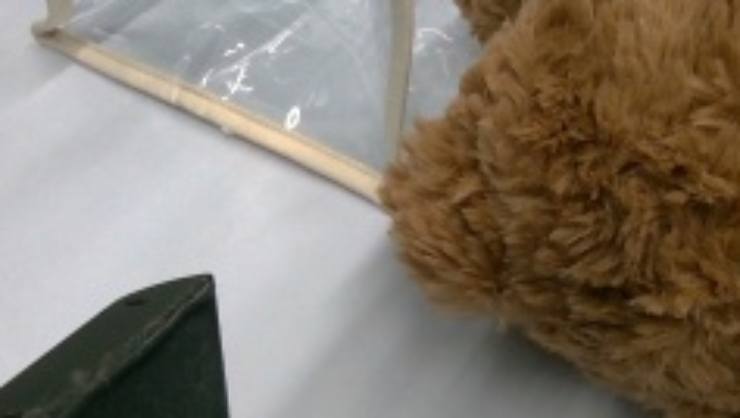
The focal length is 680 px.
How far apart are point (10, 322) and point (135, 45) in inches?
5.70

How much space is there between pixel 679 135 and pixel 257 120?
204mm

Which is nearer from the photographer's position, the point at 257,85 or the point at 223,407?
the point at 223,407

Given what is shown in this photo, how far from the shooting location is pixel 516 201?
147 millimetres

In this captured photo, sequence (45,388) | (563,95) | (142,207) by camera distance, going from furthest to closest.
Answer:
(142,207) → (563,95) → (45,388)

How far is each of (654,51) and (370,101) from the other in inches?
7.00

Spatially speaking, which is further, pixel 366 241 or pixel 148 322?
pixel 366 241

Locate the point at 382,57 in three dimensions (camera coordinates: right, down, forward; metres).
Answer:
(0.007, -0.068, 0.313)

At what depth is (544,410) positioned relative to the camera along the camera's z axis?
0.204 metres

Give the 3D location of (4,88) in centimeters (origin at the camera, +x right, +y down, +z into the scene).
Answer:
(-15.9, -5.2, 33.1)

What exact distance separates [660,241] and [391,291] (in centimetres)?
12.4

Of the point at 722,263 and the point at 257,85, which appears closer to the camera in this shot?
the point at 722,263

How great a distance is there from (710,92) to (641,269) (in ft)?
0.121

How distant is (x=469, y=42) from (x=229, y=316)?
16.4cm

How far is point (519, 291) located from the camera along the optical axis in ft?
0.514

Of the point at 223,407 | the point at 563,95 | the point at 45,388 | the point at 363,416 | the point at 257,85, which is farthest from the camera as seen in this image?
the point at 257,85

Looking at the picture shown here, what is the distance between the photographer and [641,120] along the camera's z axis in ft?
0.410

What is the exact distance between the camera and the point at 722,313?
12.4 centimetres

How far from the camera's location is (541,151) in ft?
0.463

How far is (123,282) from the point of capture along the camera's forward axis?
0.257 m

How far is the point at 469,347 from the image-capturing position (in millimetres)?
221

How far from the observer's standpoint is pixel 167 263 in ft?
0.849

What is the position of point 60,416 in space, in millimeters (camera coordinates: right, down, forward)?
(-28, 19, 65)
